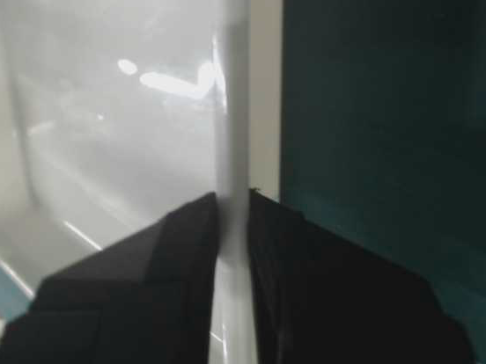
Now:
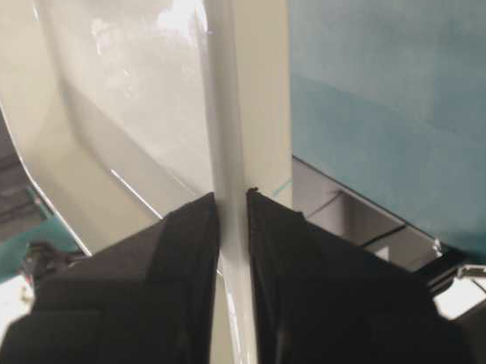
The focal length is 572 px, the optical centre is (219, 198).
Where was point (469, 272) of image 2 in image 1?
out of view
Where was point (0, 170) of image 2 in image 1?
out of view
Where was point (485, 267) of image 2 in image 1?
out of view
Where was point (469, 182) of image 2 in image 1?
out of view
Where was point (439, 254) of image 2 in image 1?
out of view
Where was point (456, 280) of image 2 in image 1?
out of view
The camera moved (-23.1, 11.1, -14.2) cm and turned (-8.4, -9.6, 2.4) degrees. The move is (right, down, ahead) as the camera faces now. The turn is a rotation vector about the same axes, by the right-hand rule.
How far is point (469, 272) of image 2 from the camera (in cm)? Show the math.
Same point in image 1: out of view, so can't triangulate
Depth ≈ 63.0 cm
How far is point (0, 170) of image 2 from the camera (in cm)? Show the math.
Same point in image 1: out of view, so can't triangulate
Depth ≈ 102.6 cm
